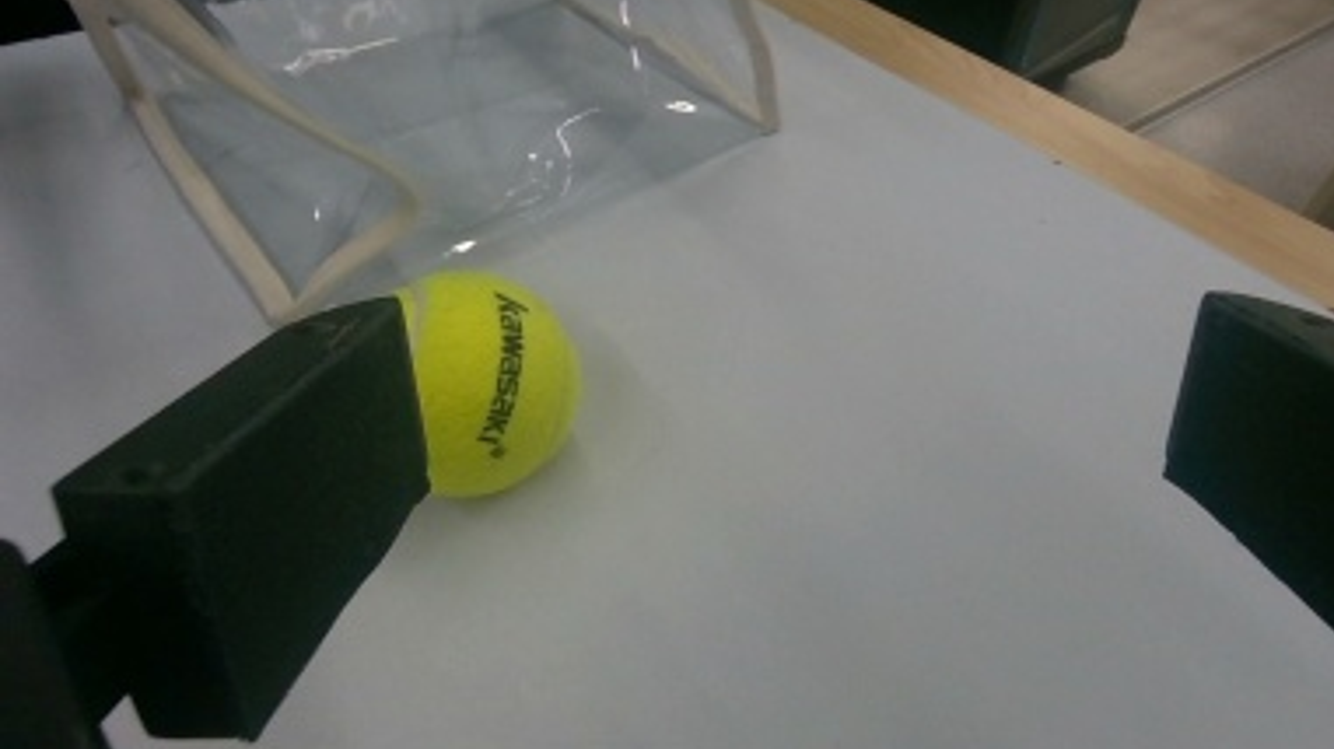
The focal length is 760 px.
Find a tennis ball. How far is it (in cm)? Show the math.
Position in the image: (498, 369)
Edges: (478, 273), (514, 480)
Apparent size = √((514 - 478)² + (480 - 273)²) = 210 px
Real size ≈ 5.9 cm
Distance = focal length · real size / apparent size = 760 · 5.9 / 210 = 21.4 cm
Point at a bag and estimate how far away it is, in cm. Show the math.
Position in the image: (404, 82)
Edges: (141, 119), (775, 119)
Apparent size = 775 - 141 = 634 px
Real size ≈ 31.3 cm
Distance = focal length · real size / apparent size = 760 · 31.3 / 634 = 37.5 cm
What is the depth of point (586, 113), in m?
0.397
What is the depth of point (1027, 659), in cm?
21.2
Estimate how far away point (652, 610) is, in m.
0.216
